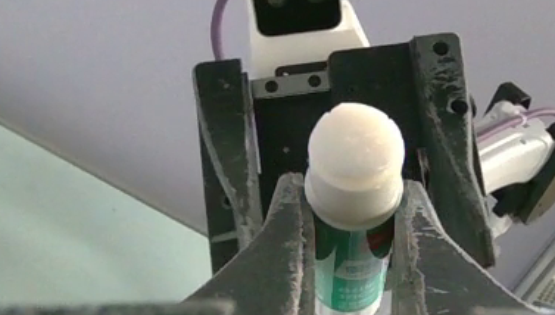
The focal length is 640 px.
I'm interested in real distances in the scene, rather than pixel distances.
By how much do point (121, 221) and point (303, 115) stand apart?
0.627 metres

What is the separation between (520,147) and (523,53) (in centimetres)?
36.6

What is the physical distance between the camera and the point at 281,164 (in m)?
0.301

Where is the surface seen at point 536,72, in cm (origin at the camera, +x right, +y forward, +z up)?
(34.9, 80.8, 11.3)

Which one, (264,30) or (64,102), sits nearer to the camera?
(264,30)

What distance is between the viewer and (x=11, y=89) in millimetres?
1007

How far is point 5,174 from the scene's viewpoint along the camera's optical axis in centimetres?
86.4

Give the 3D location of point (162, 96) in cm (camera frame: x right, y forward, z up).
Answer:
(-16.3, 95.3, 9.0)

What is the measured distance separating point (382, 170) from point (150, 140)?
892 millimetres

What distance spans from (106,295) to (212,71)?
539 millimetres

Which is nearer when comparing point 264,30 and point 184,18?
point 264,30

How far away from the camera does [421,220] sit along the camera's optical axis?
0.113 meters

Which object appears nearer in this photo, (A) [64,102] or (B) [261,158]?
(B) [261,158]

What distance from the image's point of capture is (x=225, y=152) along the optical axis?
264 mm

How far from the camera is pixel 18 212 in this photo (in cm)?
81.5

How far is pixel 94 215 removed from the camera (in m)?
0.870

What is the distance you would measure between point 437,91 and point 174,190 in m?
0.780

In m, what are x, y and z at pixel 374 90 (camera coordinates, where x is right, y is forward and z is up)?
(0.045, 0.287, 0.031)

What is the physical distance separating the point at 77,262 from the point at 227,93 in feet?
1.864

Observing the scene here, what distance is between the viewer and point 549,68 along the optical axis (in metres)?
0.801

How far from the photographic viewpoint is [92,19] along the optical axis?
932 mm

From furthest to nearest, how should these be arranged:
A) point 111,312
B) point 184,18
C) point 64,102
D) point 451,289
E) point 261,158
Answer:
point 64,102 → point 184,18 → point 261,158 → point 451,289 → point 111,312

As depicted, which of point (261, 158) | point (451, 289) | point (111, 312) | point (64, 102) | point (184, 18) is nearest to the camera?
point (111, 312)
